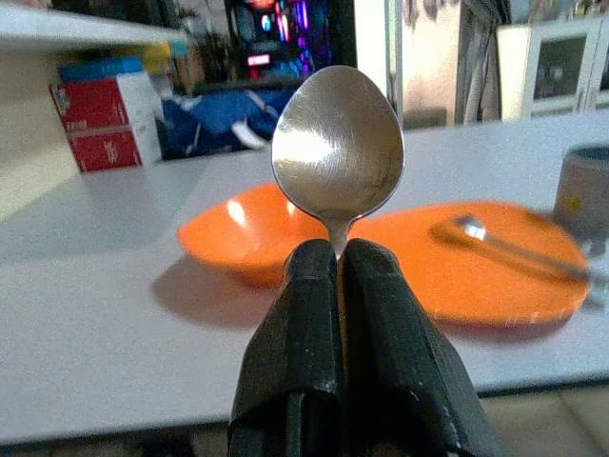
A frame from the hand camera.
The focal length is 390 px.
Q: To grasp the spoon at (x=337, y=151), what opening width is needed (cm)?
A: I'd put it at 4.7 centimeters.
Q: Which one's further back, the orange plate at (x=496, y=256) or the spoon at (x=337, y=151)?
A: That would be the orange plate.
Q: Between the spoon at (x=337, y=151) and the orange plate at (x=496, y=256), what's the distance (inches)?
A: Around 12.4 inches, point to point.
